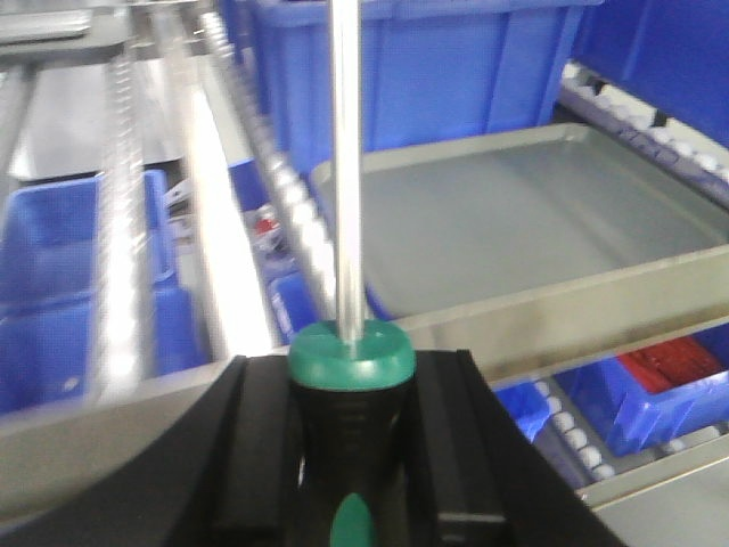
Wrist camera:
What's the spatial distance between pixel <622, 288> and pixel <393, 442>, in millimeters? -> 369 millimeters
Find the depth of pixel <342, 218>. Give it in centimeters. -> 11.3 centimeters
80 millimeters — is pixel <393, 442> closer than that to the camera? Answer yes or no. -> No
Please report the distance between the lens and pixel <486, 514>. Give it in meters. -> 0.070 meters
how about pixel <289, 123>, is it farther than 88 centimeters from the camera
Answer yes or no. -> No
